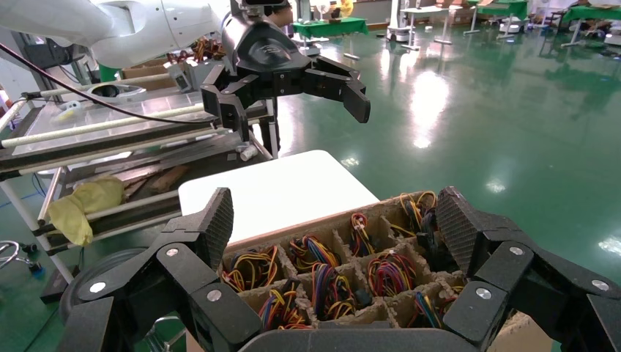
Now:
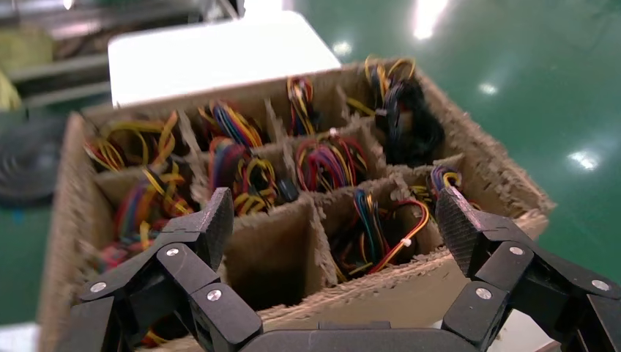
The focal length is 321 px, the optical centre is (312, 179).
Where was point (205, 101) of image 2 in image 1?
[292, 235]
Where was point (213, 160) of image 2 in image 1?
[315, 276]
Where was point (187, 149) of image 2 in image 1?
[286, 272]
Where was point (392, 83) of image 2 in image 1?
[422, 211]
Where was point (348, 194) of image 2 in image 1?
[408, 296]
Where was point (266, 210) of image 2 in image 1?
[352, 312]
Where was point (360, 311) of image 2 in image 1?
out of view
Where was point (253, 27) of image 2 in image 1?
[293, 166]
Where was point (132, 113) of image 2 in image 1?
[244, 249]
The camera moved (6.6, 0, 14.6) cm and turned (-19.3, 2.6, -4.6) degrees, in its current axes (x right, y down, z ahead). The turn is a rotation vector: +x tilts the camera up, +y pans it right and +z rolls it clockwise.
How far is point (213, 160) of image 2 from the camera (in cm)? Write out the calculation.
Match in image 1: (315, 276)
Lens distortion: small
With the camera's turn undone = (315, 276) rotated by (19.3, -2.6, 4.6) degrees = (297, 165)
Parallax in x = 297 - 213 = 84 px
Pixels from centre = 297 - 312 = -15 px
Depth = (focal length × move right - pixels from centre × move ahead) / parallax = (321 × 6.6 - (-15) × 14.6) / 84 = (2118.6 - (-219)) / 84 = 2337.6 / 84 = 27.8 cm
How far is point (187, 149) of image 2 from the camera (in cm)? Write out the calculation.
Match in image 1: (286, 272)
Lens distortion: small
With the camera's turn undone = (286, 272) rotated by (19.3, -2.6, 4.6) degrees = (270, 159)
Parallax in x = 270 - 187 = 83 px
Pixels from centre = 270 - 312 = -42 px
Depth = (focal length × move right - pixels from centre × move ahead) / parallax = (321 × 6.6 - (-42) × 14.6) / 83 = (2118.6 - (-613.2)) / 83 = 2731.8 / 83 = 32.9 cm
